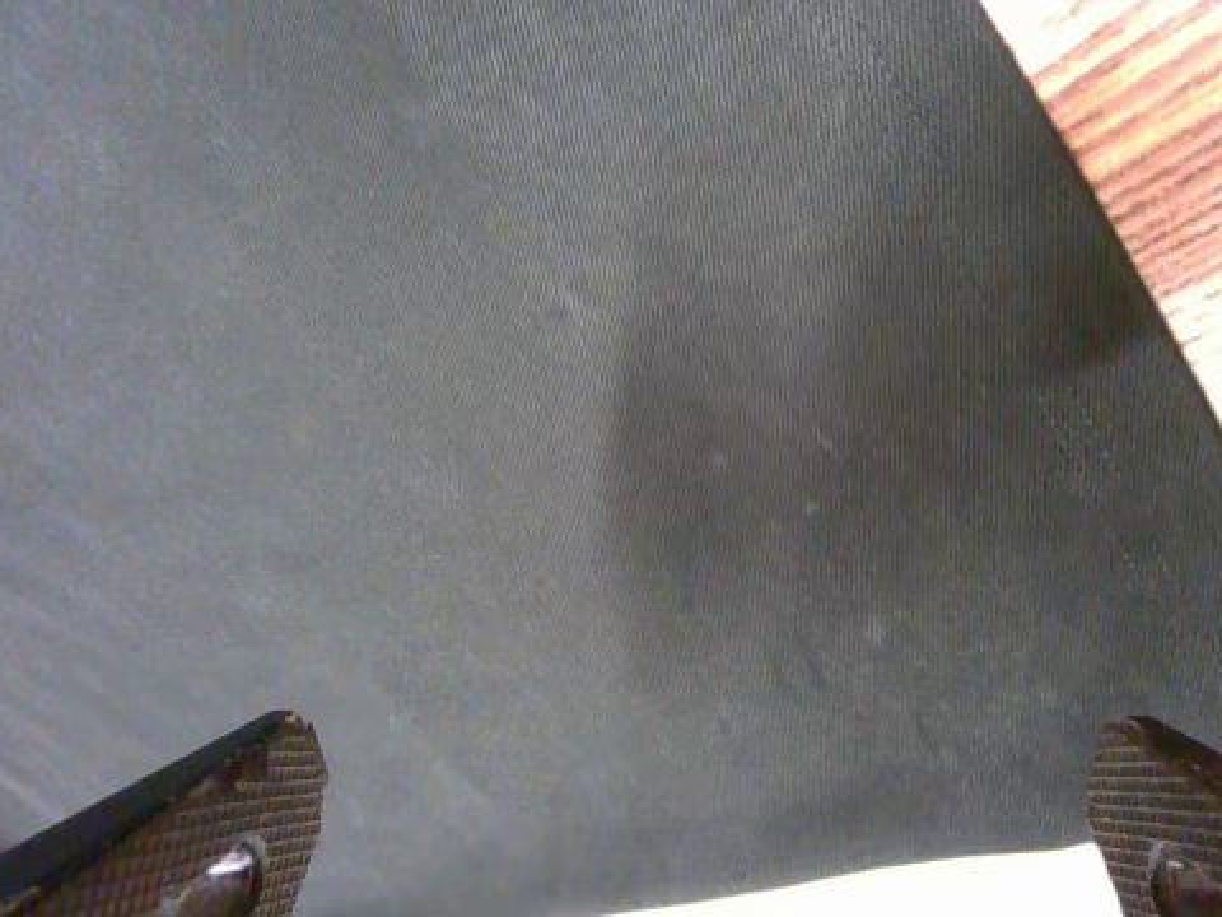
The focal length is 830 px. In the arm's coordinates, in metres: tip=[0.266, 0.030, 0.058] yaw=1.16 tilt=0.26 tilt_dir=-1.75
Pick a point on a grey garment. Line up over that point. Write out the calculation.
Grey garment: at (551, 403)
Going straight down, the gripper lands at: (798, 478)
Error right in the picture: about -0.049 m
Error up in the picture: about 0.009 m
Picture right, in the arm's axes = (cos(yaw), sin(yaw)) = (cos(1.16), sin(1.16)) = (0.399, 0.917)
Picture up, in the arm's axes = (-sin(yaw), cos(yaw)) = (-0.917, 0.399)
Move = error right * picture right + error up * picture up = -0.049 * (0.399, 0.917) + 0.009 * (-0.917, 0.399) = (-0.028, -0.041) m
Goal = tip + move = (0.266, 0.030) + (-0.028, -0.041) = (0.238, -0.011) m
Length of the move = sqrt((-0.028)^2 + (-0.041)^2) = 0.050 m
Lined up already (within 0.02 m)? 0.050 >= 0.02, so no
